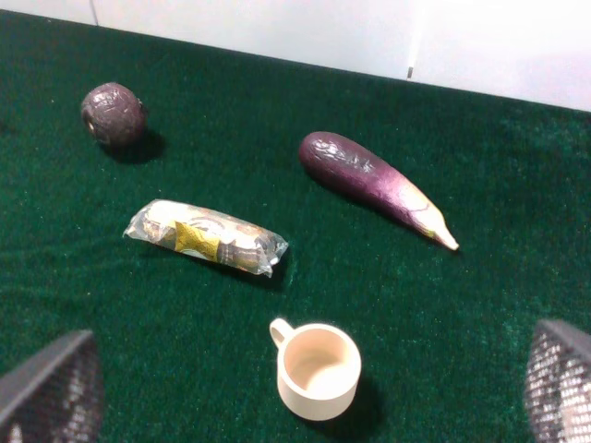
**The point at (x=237, y=23) to the point at (x=182, y=185), how far (millimeters)? Roughly is fine.**
259 mm

**So how far away from us is the point at (x=177, y=405) in this picture (millimeters)? Roughly is fine.**
391 mm

**How far does the point at (x=488, y=238) lie from the point of view of this shot (millimeters)? Roughly is fine.**
502 mm

